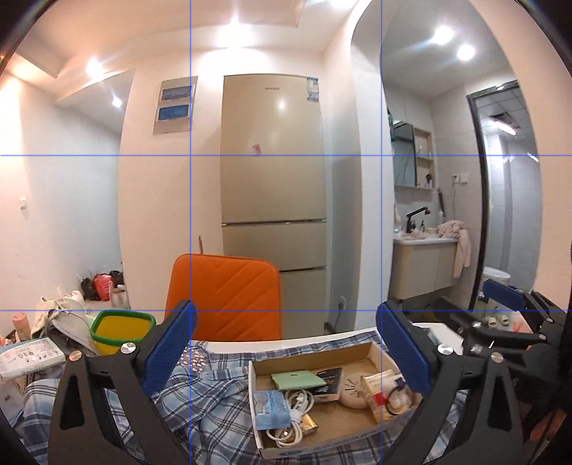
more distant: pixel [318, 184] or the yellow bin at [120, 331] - pixel [318, 184]
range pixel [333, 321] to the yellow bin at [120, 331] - 157.2 centimeters
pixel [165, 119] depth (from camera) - 131.6 centimeters
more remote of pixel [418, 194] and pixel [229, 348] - pixel [418, 194]
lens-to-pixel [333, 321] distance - 164.1 centimeters
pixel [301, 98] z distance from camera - 99.4 centimeters
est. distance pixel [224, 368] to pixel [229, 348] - 7.9 centimeters
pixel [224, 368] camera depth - 35.6 centimeters
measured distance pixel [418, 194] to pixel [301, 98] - 142.7 centimeters
